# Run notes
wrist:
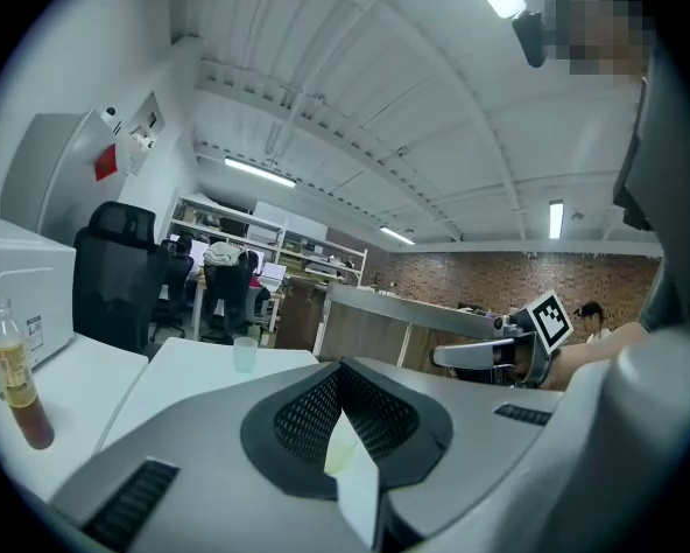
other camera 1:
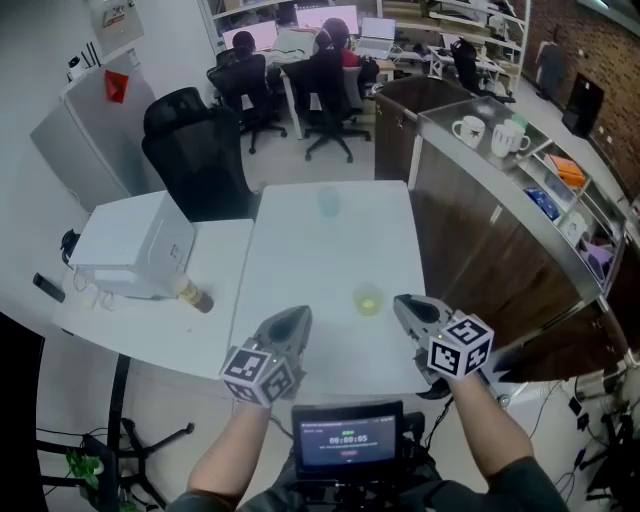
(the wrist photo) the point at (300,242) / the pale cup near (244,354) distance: 3.26 m
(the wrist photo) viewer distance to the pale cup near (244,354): 0.48 m
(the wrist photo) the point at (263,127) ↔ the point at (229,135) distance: 0.74 m
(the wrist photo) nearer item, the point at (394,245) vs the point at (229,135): The point at (229,135)
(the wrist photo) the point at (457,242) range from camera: 3.82 m
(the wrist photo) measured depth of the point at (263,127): 1.84 m
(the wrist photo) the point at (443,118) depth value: 1.28 m
